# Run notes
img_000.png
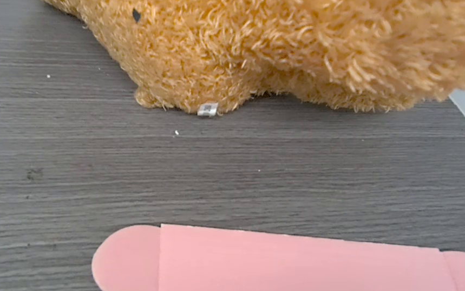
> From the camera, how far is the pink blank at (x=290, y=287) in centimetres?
16.8
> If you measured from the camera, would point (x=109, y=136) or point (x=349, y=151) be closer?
point (x=109, y=136)
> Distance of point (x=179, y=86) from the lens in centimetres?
19.5
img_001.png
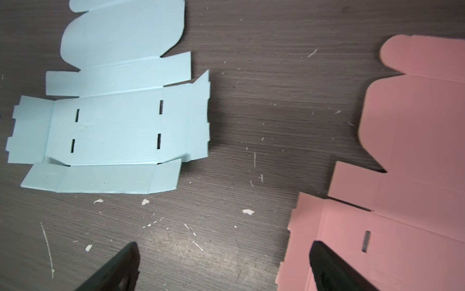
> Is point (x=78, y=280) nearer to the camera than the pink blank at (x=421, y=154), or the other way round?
pink blank at (x=421, y=154)
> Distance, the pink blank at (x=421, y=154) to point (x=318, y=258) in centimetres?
17.0
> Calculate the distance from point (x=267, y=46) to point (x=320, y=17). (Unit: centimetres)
6.9
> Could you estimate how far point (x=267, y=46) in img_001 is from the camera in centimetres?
22.5
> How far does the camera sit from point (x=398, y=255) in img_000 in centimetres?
19.7
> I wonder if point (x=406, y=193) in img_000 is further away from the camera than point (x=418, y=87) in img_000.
yep
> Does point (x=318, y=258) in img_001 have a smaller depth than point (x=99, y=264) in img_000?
yep
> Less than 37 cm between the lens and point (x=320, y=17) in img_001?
yep
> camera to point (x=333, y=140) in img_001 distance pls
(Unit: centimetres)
19.7
